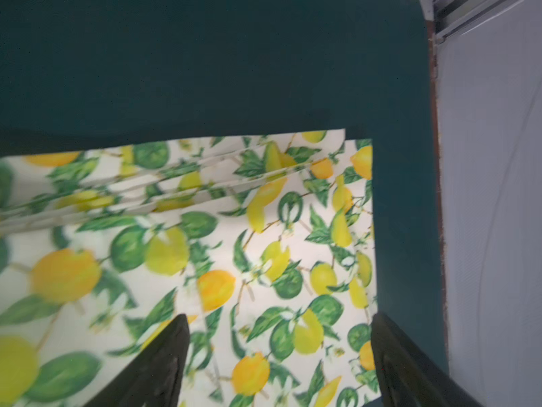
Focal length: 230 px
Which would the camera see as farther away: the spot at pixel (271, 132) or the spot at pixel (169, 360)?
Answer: spot at pixel (271, 132)
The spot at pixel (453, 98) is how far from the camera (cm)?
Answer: 20.5
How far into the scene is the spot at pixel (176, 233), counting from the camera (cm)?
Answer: 12.8
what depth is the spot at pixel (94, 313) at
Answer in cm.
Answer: 11.5
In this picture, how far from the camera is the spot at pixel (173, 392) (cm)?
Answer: 8.7
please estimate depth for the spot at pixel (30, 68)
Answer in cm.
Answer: 11.8
